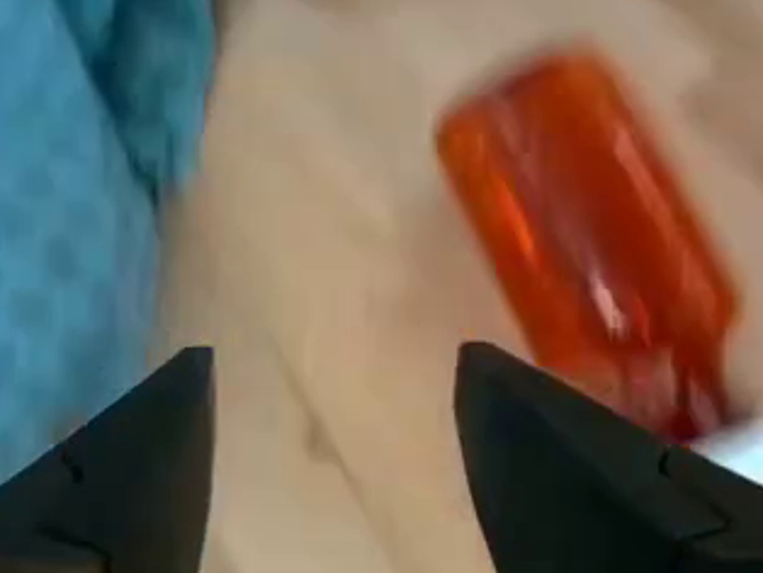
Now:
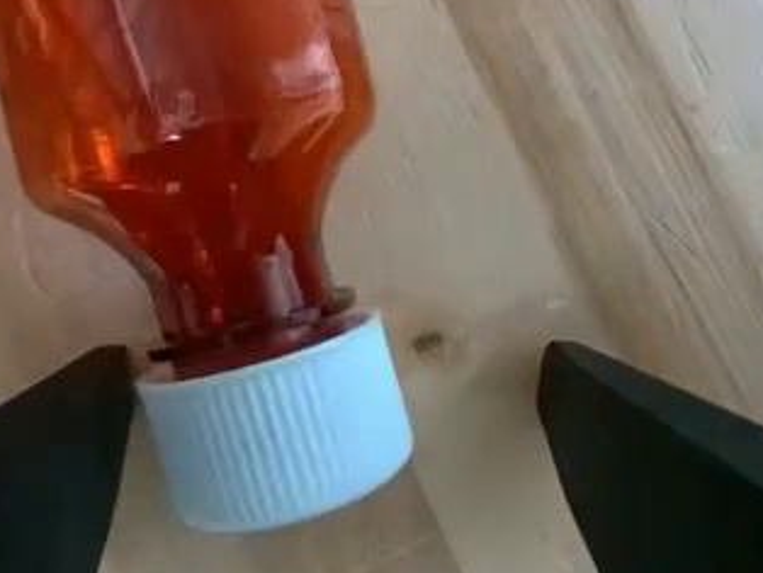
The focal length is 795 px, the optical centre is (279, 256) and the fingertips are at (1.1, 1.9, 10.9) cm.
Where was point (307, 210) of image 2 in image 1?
[714, 362]
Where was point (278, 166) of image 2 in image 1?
[685, 340]
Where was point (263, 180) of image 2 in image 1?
[678, 349]
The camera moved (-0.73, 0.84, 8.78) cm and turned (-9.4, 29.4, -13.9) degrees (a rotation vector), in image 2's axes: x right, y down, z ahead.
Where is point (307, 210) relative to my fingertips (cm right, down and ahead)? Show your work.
Match in image 1: (714, 362)
Lens distortion: small
With the camera's turn undone = (714, 362) rotated by (9.4, -29.4, 13.9) degrees = (252, 267)
Parallax in y = 267 − 210 = 57 px
Pixels from centre = 267 − 256 = 11 px
Depth = (focal length × move down − pixels from centre × move ahead) ÷ parallax = (795 × 0.84 − 11 × 8.78) ÷ 57 = (667.8 − 96.58) ÷ 57 = 571.22 ÷ 57 = 10.0 cm
Right of the camera = (x − centre x) × depth ÷ focal length = (307 − 279) × 10.0 ÷ 795 = 0.4 cm
Down from the camera = (y − centre y) × depth ÷ focal length = (210 − 256) × 10.0 ÷ 795 = -0.6 cm
Offset = (right, down, depth) − fingertips = (0.4, -0.6, 10.0) − (1.1, 1.9, 10.9) = (-0.7, -2.5, -0.9) cm
Between the fingers? no
